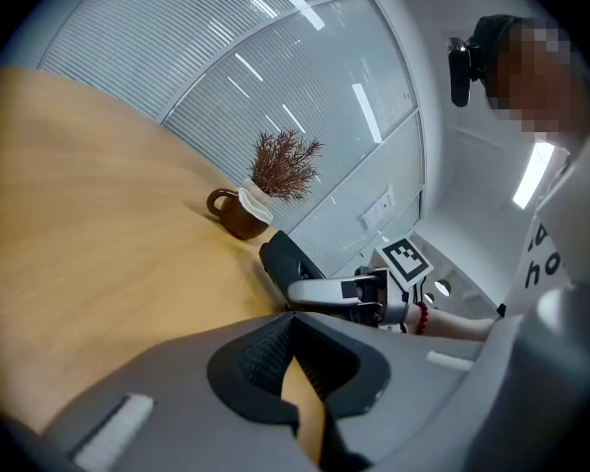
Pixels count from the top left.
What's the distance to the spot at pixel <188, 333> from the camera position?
around 8.5 centimeters

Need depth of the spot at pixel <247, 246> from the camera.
around 27.1 centimeters

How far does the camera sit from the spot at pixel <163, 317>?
around 7.9 centimeters

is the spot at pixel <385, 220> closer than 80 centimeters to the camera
no

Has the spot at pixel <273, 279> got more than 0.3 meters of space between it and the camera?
no

